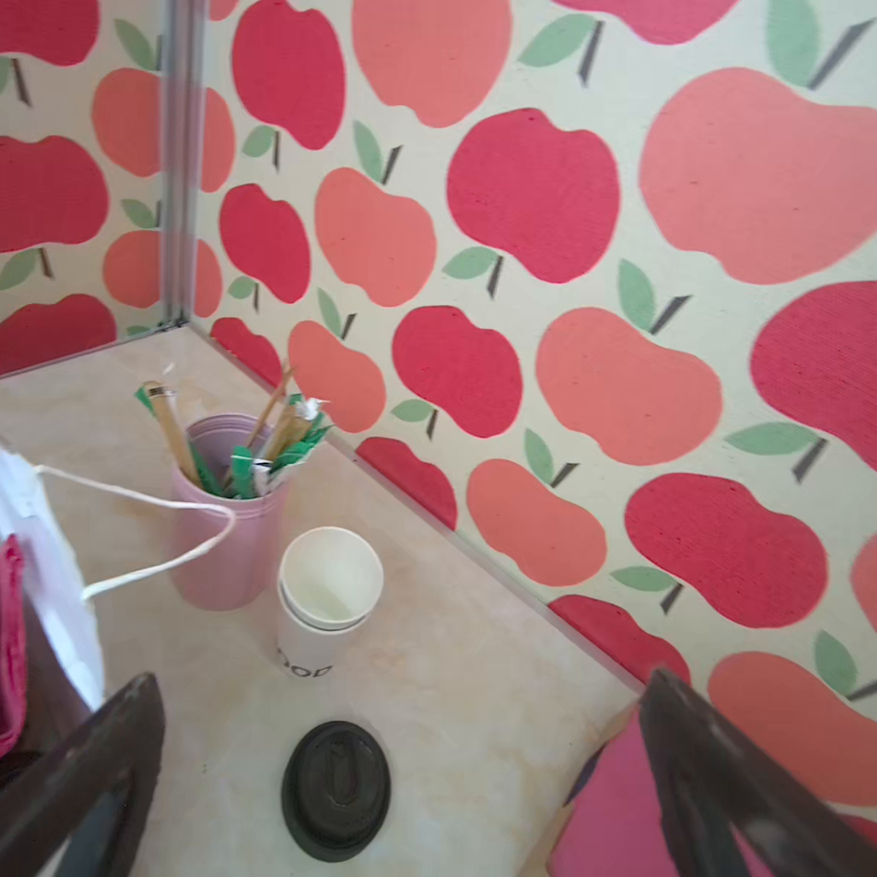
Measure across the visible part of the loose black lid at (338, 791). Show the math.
Actual size ≈ 8.8 cm
Edge pixels: (281, 791), (390, 791)
Size in pixels = 390 - 281 = 109 px
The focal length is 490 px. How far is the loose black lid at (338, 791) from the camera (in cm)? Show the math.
Distance from the camera = focal length × actual size / size in pixels = 490 × 8.8 / 109 = 39.6 cm
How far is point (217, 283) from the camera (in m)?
0.804
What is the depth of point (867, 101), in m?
0.358
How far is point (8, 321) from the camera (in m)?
0.664
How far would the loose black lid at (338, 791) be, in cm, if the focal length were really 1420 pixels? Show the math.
Distance from the camera = focal length × actual size / size in pixels = 1420 × 8.8 / 109 = 114.6 cm
